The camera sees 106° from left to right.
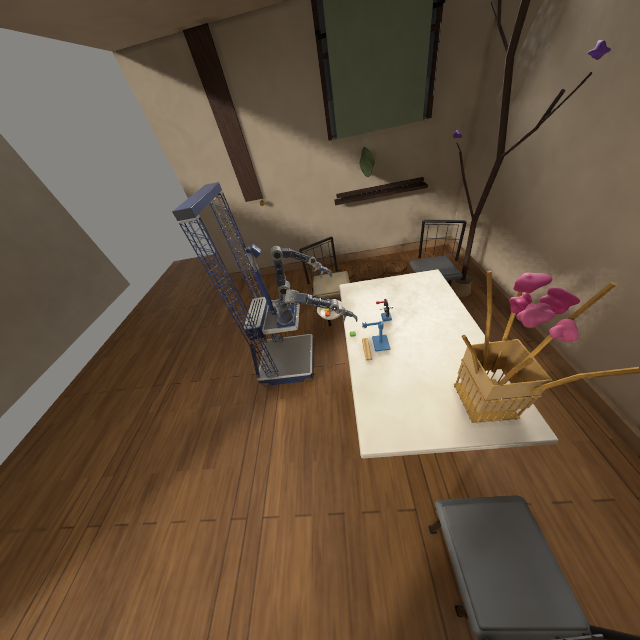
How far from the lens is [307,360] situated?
2.708 metres

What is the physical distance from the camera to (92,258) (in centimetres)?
462.4

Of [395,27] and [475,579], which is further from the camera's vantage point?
[395,27]

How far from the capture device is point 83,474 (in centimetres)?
240.0

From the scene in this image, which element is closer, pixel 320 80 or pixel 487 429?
pixel 487 429

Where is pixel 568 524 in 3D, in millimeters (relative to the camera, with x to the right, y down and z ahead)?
(1622, 1335, 1575)

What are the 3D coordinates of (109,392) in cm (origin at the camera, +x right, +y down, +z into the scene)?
(-273.6, 94.2, 313.5)

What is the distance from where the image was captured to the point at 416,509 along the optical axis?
1.762 metres

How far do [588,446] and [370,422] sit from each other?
180.5 cm

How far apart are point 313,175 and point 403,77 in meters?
1.463

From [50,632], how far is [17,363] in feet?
10.968

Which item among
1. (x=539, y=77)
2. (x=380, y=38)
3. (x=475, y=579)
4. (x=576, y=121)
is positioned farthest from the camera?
(x=380, y=38)

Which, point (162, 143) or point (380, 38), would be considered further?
point (162, 143)

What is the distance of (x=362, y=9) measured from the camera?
2.428 metres

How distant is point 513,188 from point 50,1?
4076 millimetres

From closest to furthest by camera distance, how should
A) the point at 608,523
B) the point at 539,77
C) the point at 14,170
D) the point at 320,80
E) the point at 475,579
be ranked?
the point at 475,579 → the point at 608,523 → the point at 539,77 → the point at 320,80 → the point at 14,170

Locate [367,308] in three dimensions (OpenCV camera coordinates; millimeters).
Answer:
(449, -109, 2278)

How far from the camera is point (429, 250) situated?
421.9 cm

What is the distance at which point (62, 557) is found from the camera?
193.4 cm

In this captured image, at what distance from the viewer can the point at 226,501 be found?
201.3 centimetres

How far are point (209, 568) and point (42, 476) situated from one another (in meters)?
2.174

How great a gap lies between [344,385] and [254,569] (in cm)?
156.0

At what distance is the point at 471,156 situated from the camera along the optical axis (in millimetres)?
3310
